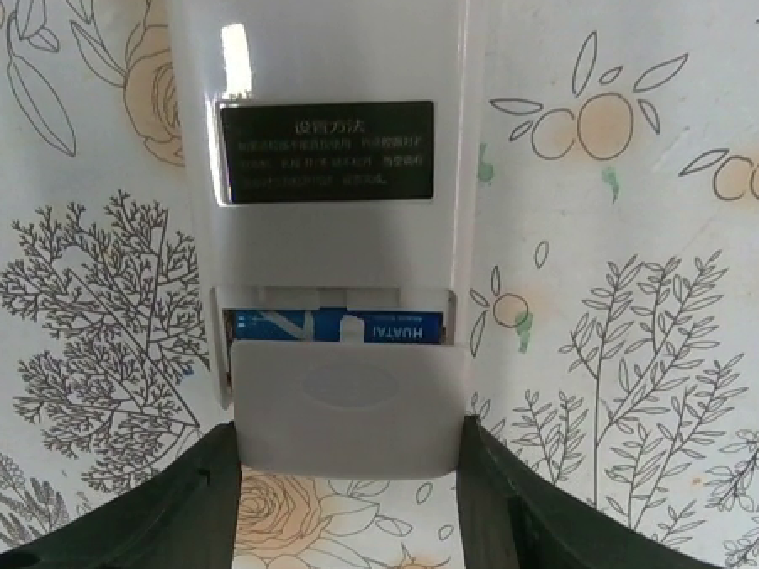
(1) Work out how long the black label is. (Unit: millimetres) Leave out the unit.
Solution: 37
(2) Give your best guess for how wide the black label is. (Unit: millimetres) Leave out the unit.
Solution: 17
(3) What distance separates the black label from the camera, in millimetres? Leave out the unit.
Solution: 117
